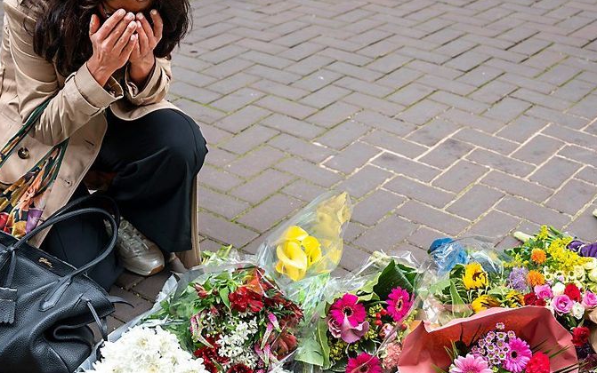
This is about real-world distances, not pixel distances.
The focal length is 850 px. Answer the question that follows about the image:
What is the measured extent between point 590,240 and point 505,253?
0.74 metres

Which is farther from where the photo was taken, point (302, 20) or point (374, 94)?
point (302, 20)

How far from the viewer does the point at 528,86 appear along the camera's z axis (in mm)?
4975

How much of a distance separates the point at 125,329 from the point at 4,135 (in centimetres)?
78

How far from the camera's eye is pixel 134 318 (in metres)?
2.91

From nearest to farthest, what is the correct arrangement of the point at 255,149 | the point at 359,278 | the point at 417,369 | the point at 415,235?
the point at 417,369
the point at 359,278
the point at 415,235
the point at 255,149

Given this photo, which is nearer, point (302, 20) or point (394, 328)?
point (394, 328)

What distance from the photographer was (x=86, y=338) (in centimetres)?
270

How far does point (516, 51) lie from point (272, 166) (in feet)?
7.29

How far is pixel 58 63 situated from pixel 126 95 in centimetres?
24

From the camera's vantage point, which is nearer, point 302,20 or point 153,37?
point 153,37

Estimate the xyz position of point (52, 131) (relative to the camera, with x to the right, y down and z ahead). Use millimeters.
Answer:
(-798, -176, 2792)

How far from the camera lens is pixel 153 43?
274cm

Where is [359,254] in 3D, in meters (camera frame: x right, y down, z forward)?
(0.24, 0.27, 3.39)

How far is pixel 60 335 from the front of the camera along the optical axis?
2641 millimetres

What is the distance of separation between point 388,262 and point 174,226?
780mm

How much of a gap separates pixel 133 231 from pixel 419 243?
1.15 meters

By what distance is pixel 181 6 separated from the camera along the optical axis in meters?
2.76

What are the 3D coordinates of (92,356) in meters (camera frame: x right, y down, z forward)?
(-0.64, 0.53, 2.63)

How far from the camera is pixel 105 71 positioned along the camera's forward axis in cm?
267

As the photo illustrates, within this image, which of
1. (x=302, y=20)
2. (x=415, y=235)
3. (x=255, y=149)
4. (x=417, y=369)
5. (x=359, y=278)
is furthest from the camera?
(x=302, y=20)

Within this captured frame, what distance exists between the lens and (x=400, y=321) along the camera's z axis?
2.61 m

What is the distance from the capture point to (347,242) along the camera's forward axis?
3461 mm
